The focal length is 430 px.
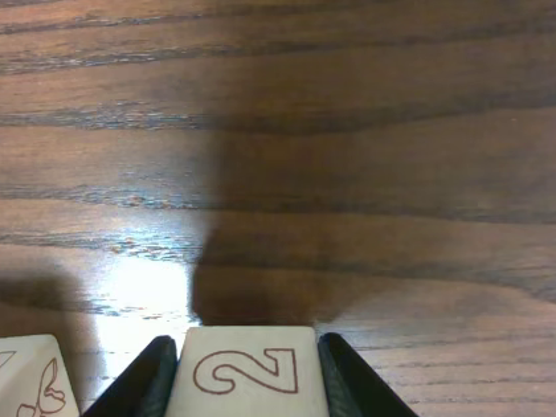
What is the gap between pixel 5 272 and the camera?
0.104m

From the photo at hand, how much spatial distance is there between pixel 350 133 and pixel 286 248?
0.030m

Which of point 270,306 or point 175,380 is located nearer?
point 175,380

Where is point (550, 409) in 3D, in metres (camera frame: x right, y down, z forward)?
(0.068, 0.050, 0.113)

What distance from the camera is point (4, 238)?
0.101 m

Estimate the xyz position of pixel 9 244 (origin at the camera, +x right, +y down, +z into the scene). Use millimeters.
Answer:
(-67, 9, 102)

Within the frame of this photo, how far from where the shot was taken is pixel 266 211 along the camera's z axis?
0.326ft

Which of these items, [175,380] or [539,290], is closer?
[175,380]

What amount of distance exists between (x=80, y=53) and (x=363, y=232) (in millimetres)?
75

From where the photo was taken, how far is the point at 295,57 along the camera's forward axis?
91 millimetres

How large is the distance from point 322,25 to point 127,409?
0.080 m

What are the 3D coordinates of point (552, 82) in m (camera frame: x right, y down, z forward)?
(0.056, -0.026, 0.092)

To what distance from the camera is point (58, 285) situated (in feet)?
0.343

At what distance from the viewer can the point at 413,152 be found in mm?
96

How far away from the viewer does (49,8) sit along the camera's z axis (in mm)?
88

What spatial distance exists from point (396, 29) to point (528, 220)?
0.051 metres

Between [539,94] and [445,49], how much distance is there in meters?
0.022

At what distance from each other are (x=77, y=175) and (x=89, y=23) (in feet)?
0.111

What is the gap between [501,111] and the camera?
9.4 centimetres

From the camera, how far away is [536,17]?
0.292 ft
